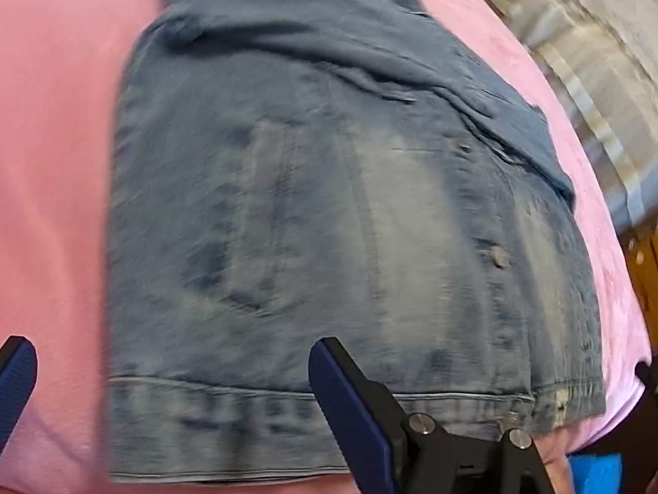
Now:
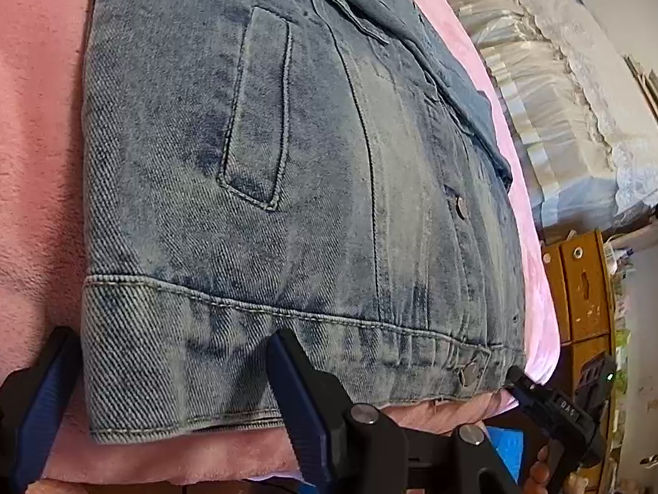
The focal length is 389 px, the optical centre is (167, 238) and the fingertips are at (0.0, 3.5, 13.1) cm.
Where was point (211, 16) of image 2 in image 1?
[213, 148]
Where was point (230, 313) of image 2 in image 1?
[226, 397]
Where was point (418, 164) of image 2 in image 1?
[435, 231]
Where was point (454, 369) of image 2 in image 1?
[490, 421]
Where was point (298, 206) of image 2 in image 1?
[290, 307]
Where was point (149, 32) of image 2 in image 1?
[156, 184]
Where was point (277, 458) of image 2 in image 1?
out of view
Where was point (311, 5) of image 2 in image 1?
[321, 93]
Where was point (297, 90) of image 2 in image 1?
[294, 198]
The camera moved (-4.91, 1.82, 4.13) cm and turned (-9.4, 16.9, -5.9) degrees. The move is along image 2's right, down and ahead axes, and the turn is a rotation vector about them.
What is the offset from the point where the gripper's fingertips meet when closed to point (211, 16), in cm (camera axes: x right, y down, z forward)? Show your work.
In image 1: (213, 148)
Lens distortion: large, but it has little effect on this depth
Without the rotation = (213, 148) rotated by (9.4, -16.9, 5.9) degrees = (110, 76)
Disparity in x = 110 - 211 = -101 px
Pixels from centre = 110 - 167 = -57 px
Depth = (focal length · move right - pixels from centre · move ahead) / disparity = (389 · (-4.91) - (-57) · 4.13) / (-101) = (-1909.99 - (-235.41)) / (-101) = -1674.58 / (-101) = 16.6 cm
Right of the camera ≈ 2.1 cm
Down from the camera ≈ -10.7 cm
Offset = (right, down, depth) - fingertips = (2.1, -10.7, 16.6) - (0.0, 3.5, 13.1) = (2.1, -14.2, 3.5) cm
Between the fingers? no
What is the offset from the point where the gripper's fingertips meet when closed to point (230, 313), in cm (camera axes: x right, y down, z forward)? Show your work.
In image 1: (226, 397)
Lens distortion: small
Without the rotation = (226, 397) rotated by (9.4, -16.9, 5.9) degrees = (98, 326)
Disparity in x = 98 - 230 = -132 px
Pixels from centre = 98 - 167 = -69 px
Depth = (focal length · move right - pixels from centre · move ahead) / disparity = (389 · (-4.91) - (-69) · 4.13) / (-132) = (-1909.99 - (-284.97)) / (-132) = -1625.02 / (-132) = 12.3 cm
Right of the camera = (x - centre x) · depth / focal length = (230 - 167) · 12.3 / 389 = 2.0 cm
Down from the camera = (y - centre y) · depth / focal length = (313 - 238) · 12.3 / 389 = 2.4 cm
Offset = (right, down, depth) - fingertips = (2.0, 2.4, 12.3) - (0.0, 3.5, 13.1) = (2.0, -1.1, -0.8) cm
Between the fingers? maybe
